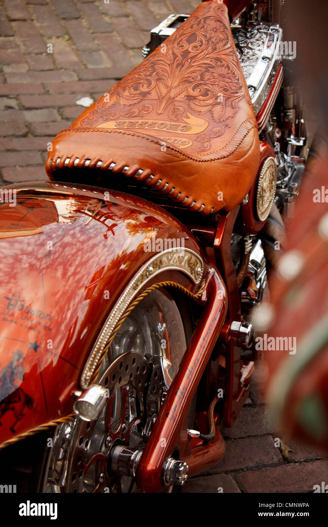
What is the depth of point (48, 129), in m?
3.723
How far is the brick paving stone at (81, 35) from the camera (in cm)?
468.4
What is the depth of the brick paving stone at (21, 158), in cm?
346.3
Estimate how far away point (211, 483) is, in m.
1.898
